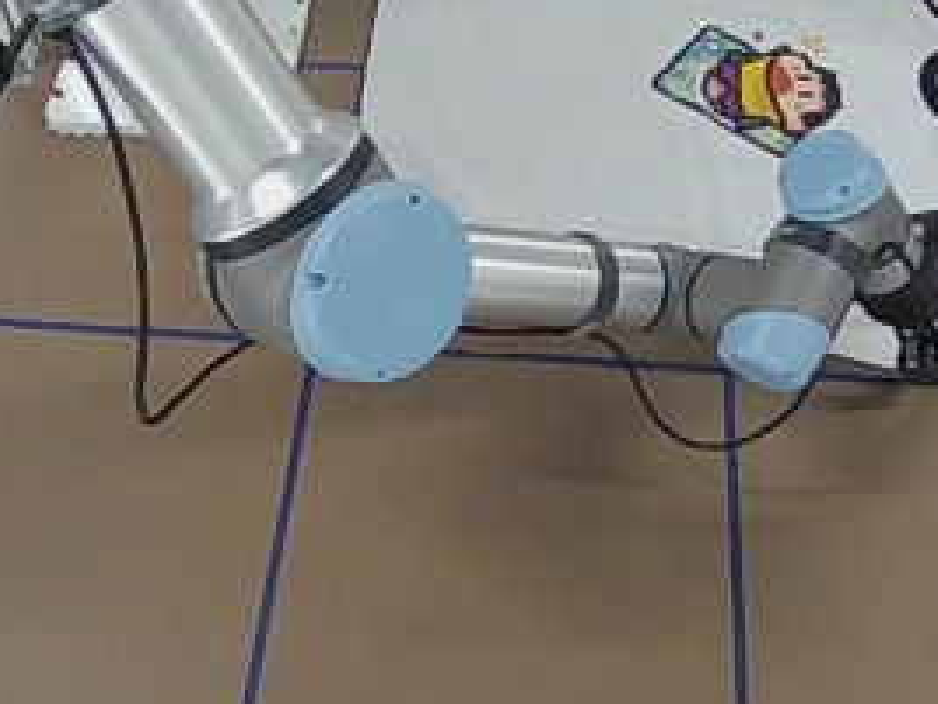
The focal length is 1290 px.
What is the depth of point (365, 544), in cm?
112.8
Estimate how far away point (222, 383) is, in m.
1.227
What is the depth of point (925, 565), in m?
1.119
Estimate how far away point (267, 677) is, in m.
1.058
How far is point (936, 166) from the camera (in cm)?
138.5
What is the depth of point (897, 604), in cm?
109.7
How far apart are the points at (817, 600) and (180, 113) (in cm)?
69.0
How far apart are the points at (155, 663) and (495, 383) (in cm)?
39.8
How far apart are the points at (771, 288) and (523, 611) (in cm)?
34.0
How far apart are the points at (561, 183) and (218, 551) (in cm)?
53.9
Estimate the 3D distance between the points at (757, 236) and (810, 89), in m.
0.243
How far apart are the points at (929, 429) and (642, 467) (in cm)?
27.2
